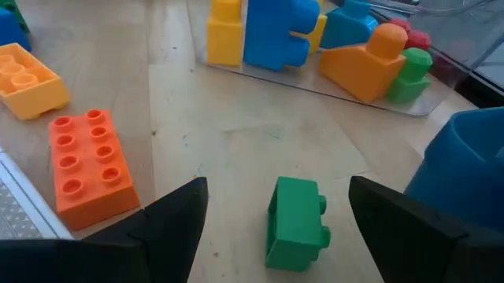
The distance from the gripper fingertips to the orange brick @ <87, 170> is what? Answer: 94 millimeters
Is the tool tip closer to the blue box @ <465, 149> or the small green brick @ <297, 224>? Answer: the small green brick
